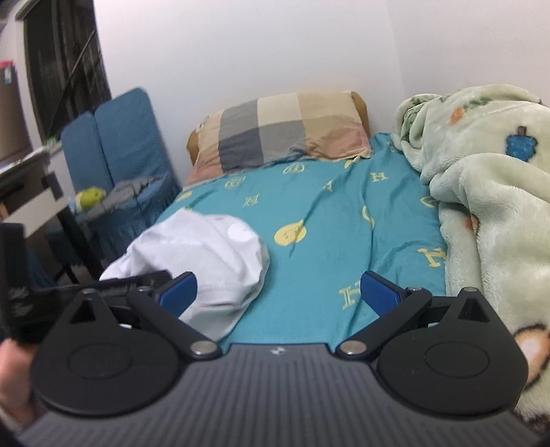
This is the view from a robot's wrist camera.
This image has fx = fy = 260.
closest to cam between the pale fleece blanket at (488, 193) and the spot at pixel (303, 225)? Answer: The pale fleece blanket at (488, 193), I think.
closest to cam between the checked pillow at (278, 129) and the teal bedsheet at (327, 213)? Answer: The teal bedsheet is nearer the lens.
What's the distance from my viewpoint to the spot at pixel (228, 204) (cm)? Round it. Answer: It's about 69 centimetres away.
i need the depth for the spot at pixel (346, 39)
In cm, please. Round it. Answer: I'd say 101 centimetres.
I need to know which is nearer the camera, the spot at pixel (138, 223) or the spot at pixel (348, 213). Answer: Going with the spot at pixel (348, 213).
